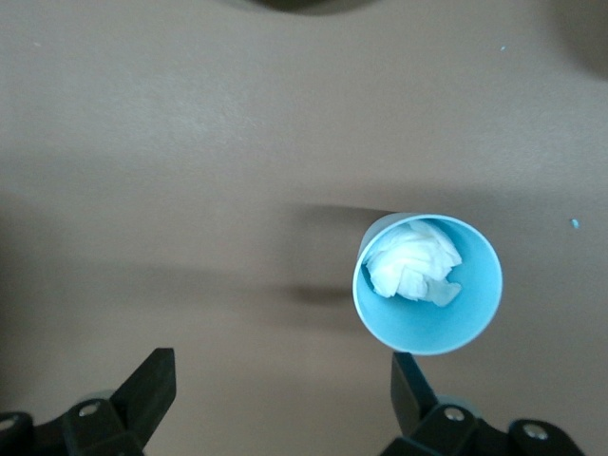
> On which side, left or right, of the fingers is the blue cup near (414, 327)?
Going by the photo, right.
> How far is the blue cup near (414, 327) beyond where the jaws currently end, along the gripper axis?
The blue cup near (414, 327) is 2.3 in ahead.
